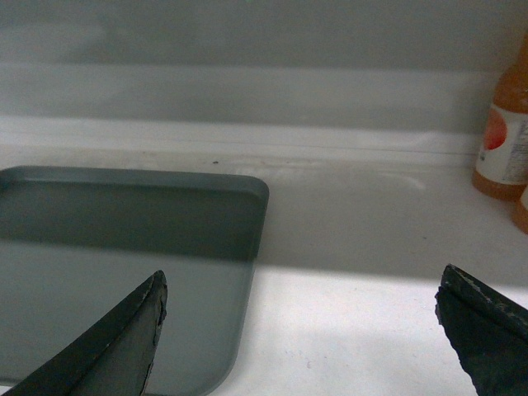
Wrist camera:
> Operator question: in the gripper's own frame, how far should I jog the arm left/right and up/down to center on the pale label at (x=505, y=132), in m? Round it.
Move 0.23 m right and 0.04 m down.
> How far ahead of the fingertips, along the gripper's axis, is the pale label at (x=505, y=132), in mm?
259 mm more.
